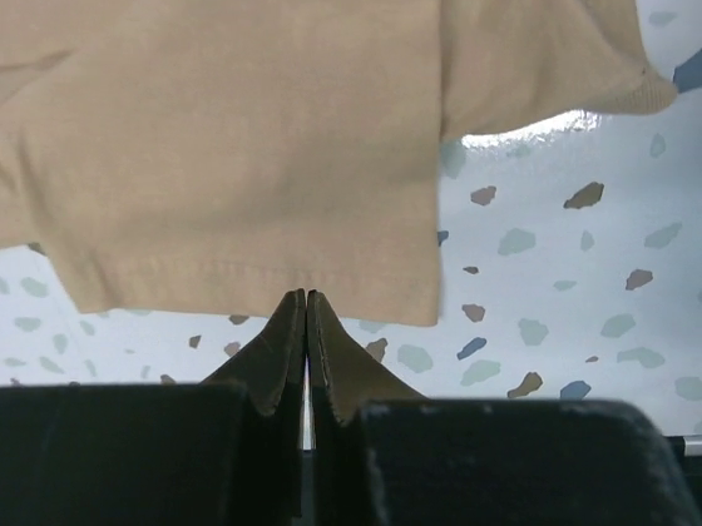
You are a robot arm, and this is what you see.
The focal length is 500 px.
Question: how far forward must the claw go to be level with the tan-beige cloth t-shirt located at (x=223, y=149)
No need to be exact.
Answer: 0.07 m

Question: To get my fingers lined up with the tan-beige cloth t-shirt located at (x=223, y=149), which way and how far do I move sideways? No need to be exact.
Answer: Left: 0.03 m

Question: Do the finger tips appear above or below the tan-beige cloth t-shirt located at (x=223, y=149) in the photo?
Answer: Below

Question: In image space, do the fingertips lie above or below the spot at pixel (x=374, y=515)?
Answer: Above

